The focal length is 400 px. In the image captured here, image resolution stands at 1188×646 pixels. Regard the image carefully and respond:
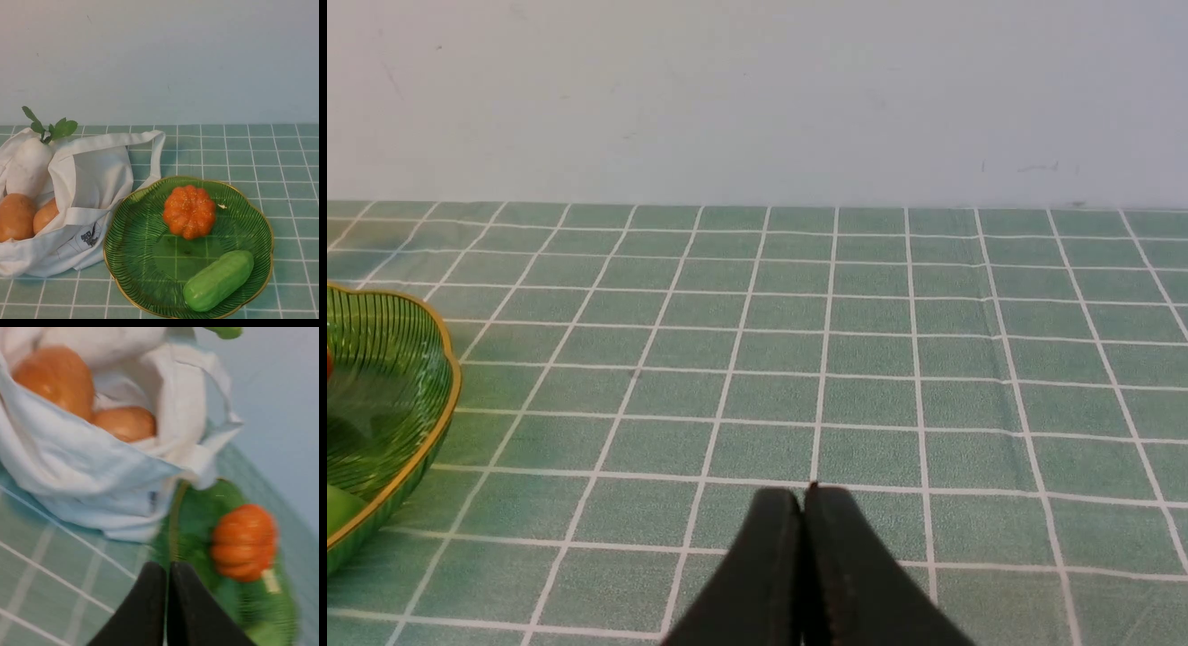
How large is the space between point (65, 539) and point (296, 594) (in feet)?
1.471

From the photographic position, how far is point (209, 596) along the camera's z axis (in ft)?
0.305

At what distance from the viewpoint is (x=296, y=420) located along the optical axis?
607 millimetres

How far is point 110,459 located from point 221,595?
0.797 ft

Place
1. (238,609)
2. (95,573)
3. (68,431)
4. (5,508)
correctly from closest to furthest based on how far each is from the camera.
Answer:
(68,431), (5,508), (95,573), (238,609)

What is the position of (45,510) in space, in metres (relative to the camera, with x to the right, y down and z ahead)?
(-0.082, 0.017, 0.288)

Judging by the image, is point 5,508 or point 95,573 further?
point 95,573

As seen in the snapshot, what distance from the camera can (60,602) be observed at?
26.6 centimetres

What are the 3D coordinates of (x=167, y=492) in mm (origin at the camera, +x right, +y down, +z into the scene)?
(7, 5, 347)

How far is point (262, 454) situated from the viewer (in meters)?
0.662

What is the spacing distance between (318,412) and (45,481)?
478 millimetres

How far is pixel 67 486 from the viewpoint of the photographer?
9.61 inches

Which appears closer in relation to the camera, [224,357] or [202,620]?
[202,620]

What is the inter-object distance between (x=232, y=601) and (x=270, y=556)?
2.52 inches

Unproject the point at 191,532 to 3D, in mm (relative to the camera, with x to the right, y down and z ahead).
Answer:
(34, 50, 428)

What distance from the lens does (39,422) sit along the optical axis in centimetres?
23.1

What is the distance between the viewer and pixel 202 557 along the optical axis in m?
0.424

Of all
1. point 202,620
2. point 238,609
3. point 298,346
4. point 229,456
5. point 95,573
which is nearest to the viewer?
point 202,620

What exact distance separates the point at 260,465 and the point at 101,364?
398 millimetres

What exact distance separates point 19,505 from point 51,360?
0.103 m

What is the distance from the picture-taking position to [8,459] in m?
0.242

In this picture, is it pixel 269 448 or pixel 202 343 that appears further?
pixel 269 448

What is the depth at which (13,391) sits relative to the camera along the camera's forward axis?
230 millimetres
